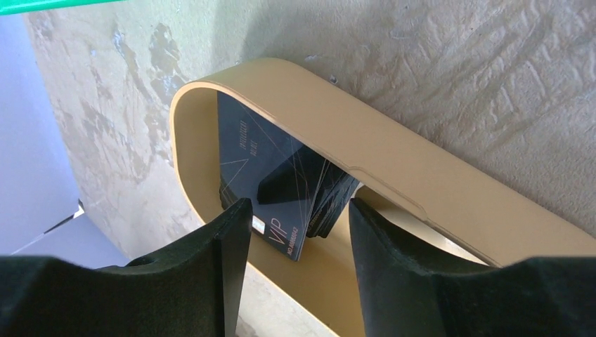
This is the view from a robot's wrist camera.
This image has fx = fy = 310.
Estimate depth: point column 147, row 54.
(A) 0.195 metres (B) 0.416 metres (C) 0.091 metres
A
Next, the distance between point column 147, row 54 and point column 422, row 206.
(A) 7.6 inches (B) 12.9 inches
A
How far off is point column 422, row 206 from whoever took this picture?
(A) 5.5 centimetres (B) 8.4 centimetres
B
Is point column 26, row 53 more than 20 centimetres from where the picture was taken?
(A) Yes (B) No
A
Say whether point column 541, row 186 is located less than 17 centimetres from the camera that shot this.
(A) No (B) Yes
B
